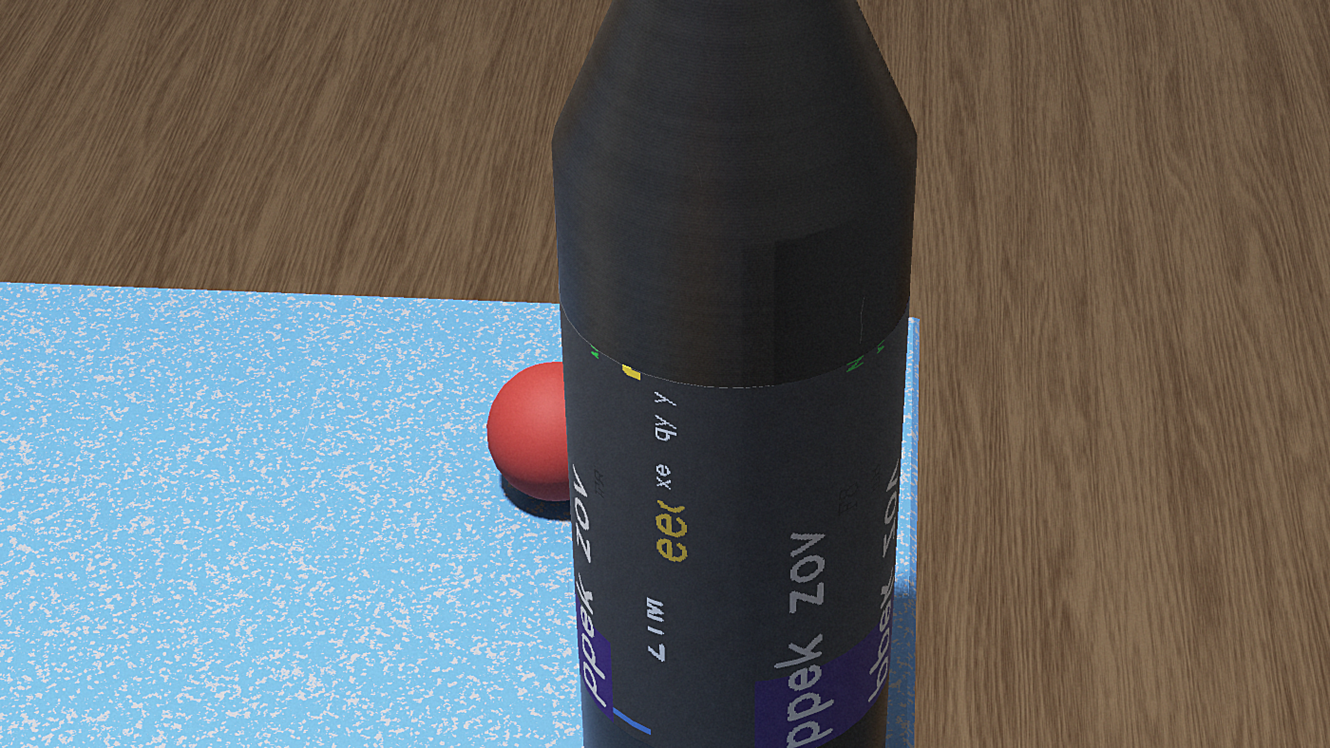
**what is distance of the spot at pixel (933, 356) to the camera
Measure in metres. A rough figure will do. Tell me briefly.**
The camera is 2.0 m from the spot at pixel (933, 356).

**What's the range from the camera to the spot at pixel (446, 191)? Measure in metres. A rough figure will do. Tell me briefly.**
Close to 2.2 m.

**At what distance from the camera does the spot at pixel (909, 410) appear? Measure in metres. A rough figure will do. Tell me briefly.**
Depth: 0.7 m.

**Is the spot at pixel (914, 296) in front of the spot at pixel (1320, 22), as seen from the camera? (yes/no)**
yes

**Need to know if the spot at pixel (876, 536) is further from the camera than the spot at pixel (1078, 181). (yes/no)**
no

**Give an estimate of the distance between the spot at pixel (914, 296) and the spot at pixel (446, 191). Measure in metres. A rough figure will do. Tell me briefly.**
It comes to 0.4 m.

